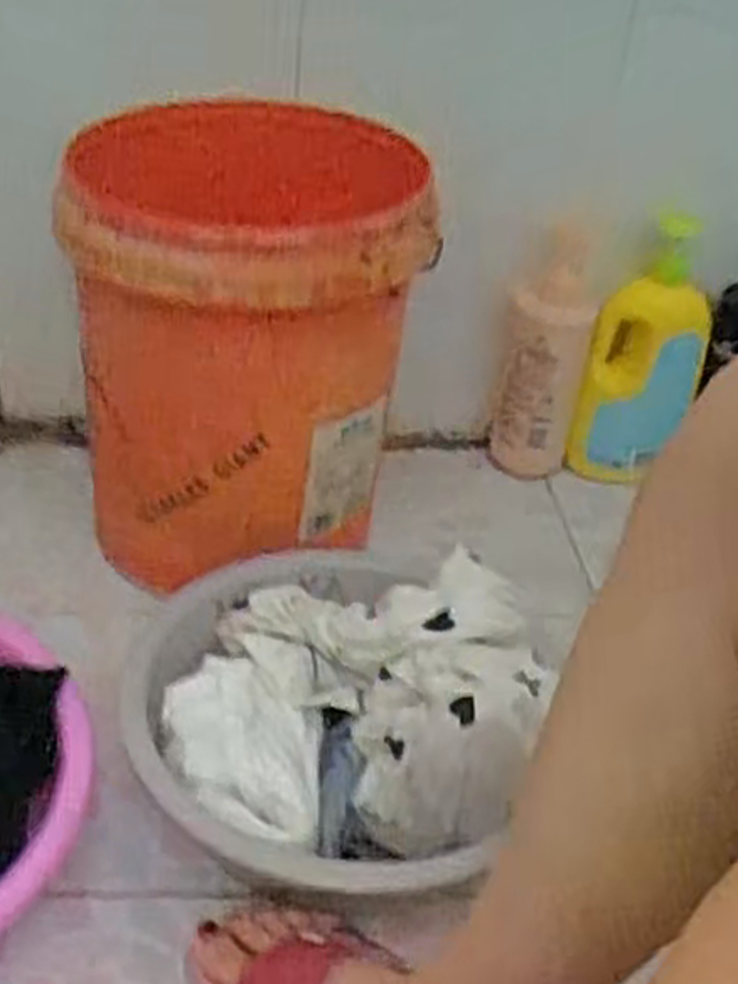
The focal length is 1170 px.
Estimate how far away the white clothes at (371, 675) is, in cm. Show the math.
Opposite edges: (162, 697), (550, 697)
Real size ~ 27.8 cm
Size in pixels = 550 - 162 = 388 px
Distance from the camera = focal length * real size / size in pixels = 1170 * 27.8 / 388 = 83.8 cm
